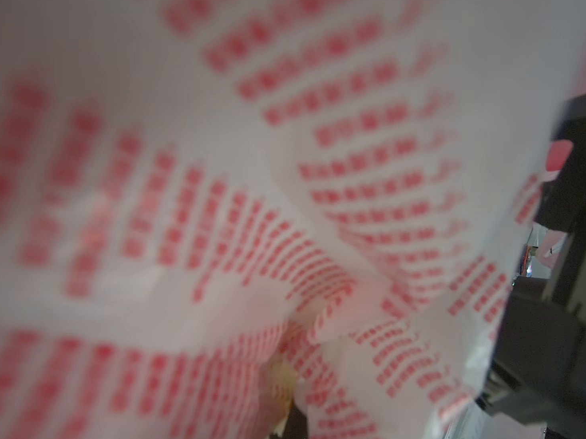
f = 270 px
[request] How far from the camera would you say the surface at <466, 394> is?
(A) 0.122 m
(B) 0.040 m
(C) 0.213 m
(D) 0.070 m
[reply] (D) 0.070 m
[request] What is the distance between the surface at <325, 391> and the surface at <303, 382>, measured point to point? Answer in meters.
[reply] 0.008 m.
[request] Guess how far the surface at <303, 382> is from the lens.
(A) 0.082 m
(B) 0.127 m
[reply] (A) 0.082 m
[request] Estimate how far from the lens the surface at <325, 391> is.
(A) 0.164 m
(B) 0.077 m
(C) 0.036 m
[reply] (B) 0.077 m
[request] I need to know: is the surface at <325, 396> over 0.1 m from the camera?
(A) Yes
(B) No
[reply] (B) No
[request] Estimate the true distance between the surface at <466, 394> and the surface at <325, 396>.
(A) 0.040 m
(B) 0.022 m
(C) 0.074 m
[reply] (A) 0.040 m
